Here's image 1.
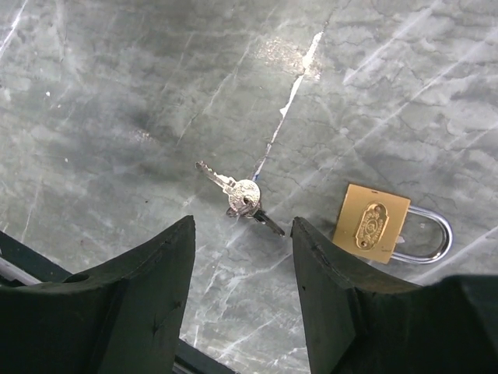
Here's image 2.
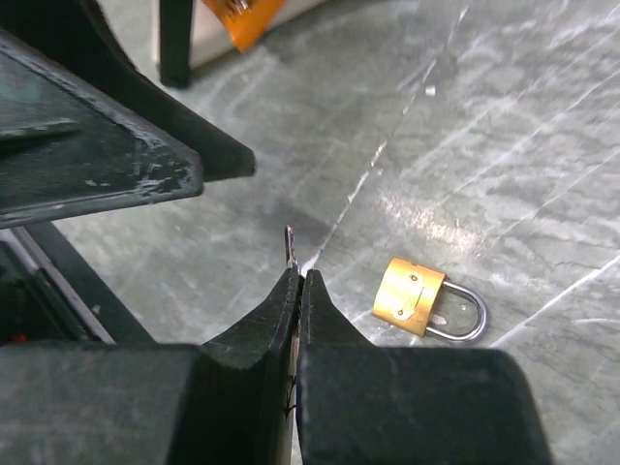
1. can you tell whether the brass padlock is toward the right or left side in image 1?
right
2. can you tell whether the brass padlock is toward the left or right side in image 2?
right
